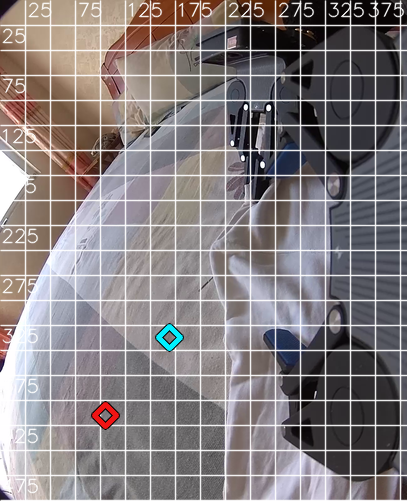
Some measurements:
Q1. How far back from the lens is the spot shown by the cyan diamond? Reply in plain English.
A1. 22.1cm or so.

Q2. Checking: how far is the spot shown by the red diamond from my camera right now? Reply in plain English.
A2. Maybe 20.4cm.

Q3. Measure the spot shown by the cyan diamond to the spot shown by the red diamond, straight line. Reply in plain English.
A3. Around 13.5cm.

